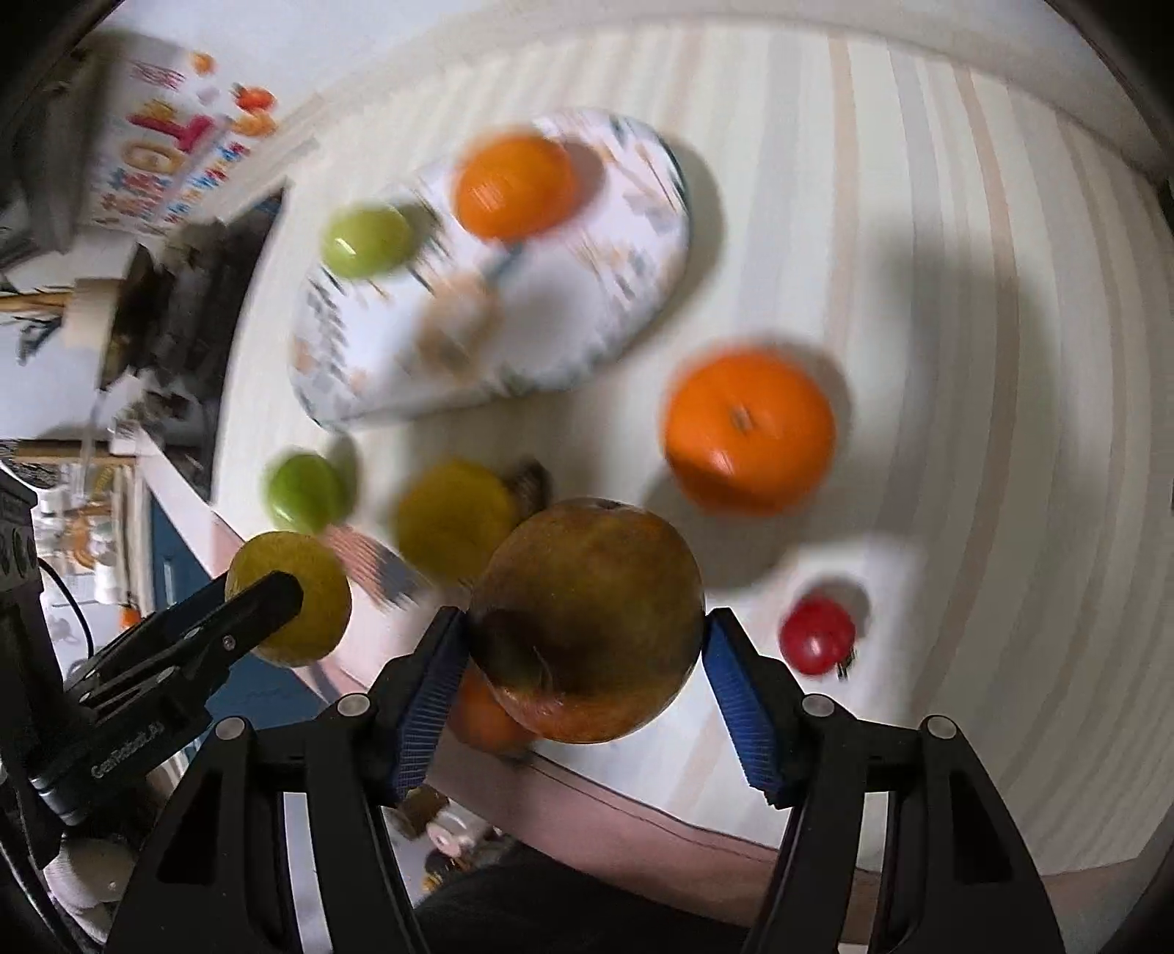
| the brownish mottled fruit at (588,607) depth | 0.092 m |
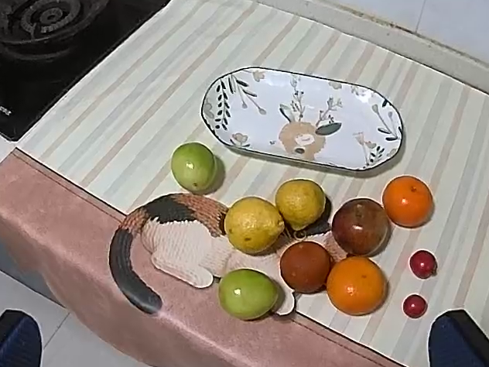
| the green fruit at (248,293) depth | 0.470 m |
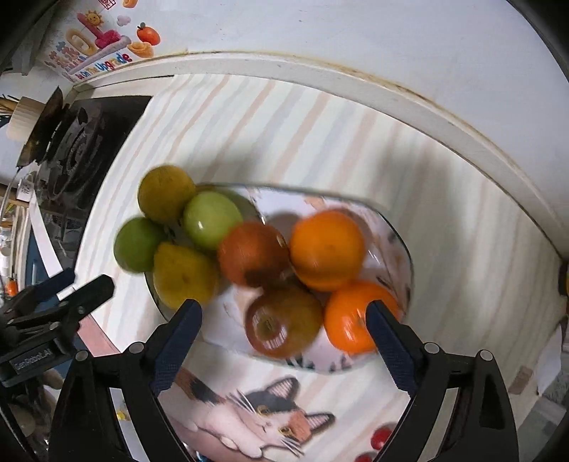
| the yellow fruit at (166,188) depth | 0.167 m |
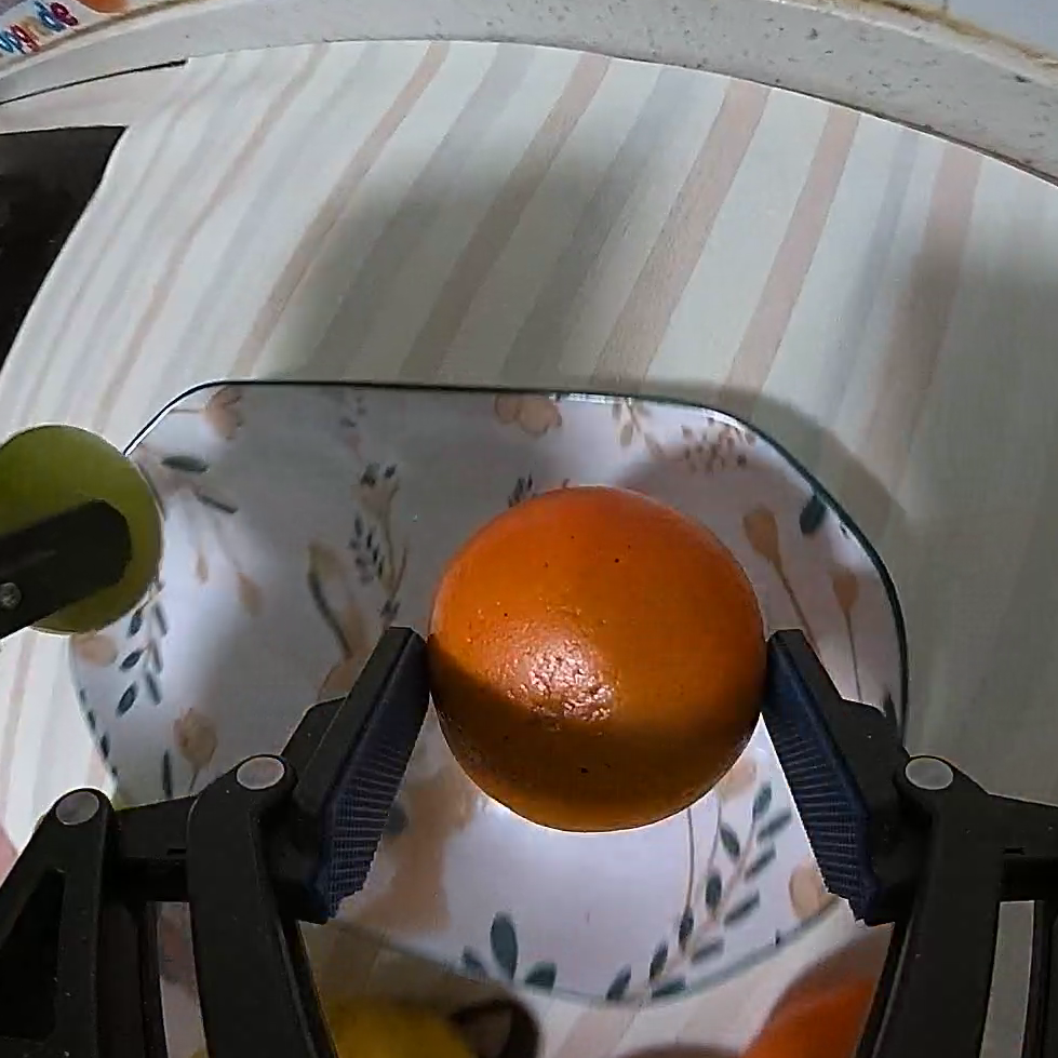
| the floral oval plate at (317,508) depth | 0.197 m |
